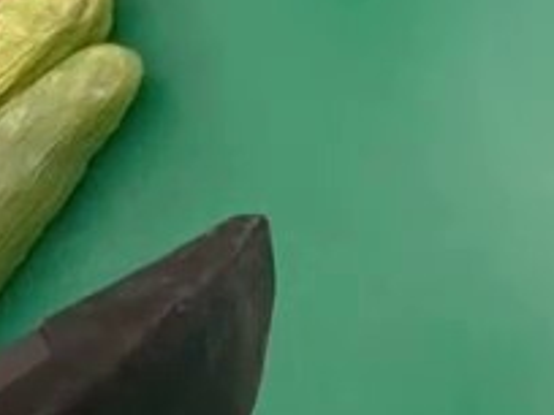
- What is the depth value of the spot at pixel (378, 115)?
- 38.3 cm
- Depth to the spot at pixel (357, 297), please.
- 36.9 cm
- From where this photo was taken, how far away is the spot at pixel (544, 245)?
- 35.5 cm
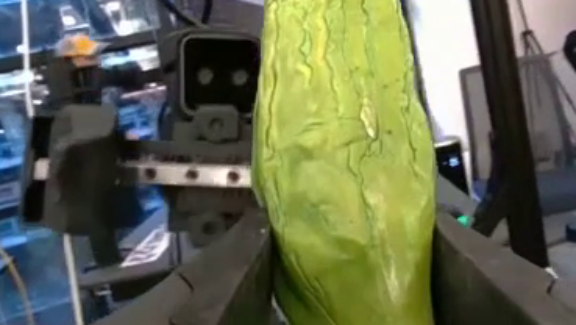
- What is the depth value of the spot at pixel (38, 196)?
- 24.4 cm
- Depth to the spot at pixel (130, 147), please.
- 24.2 cm
- From where this photo was taken, how far away is the spot at pixel (278, 180)?
- 9.6 cm
